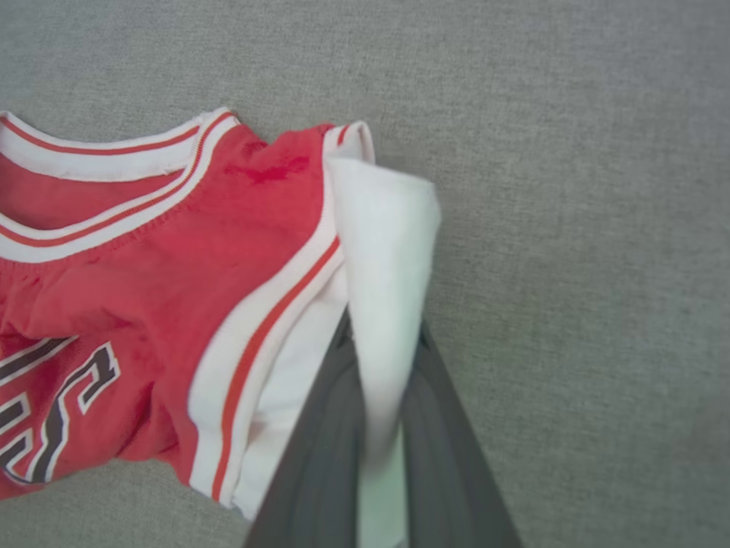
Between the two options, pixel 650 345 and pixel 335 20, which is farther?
pixel 335 20

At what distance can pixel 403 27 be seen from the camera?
0.16 metres

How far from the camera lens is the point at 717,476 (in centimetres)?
11.5

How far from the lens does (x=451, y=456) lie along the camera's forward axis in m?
0.06

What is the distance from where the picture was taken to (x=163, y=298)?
0.458ft

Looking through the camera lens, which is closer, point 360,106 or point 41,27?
point 360,106

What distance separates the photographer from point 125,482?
0.16 m

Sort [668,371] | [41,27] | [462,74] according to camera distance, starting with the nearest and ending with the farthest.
[668,371]
[462,74]
[41,27]

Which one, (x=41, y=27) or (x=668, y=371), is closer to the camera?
(x=668, y=371)

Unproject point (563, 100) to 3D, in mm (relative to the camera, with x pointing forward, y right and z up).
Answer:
(143, 79, 69)

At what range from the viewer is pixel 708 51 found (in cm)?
13.7

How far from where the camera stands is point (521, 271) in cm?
13.5

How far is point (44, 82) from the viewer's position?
0.20m

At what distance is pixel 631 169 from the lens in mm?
134

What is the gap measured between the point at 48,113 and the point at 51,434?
0.17 m

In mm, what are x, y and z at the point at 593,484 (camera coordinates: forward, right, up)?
(122, 78, -72)

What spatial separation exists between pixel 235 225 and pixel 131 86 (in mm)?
108

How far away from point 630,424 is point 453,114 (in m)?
0.13

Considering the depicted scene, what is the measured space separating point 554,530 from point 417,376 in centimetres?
10.3

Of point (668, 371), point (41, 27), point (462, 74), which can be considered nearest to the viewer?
point (668, 371)

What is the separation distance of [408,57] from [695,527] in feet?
0.68

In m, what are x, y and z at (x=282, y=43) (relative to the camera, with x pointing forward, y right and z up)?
(0.175, -0.039, 0.110)

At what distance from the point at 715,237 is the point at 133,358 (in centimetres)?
22.3
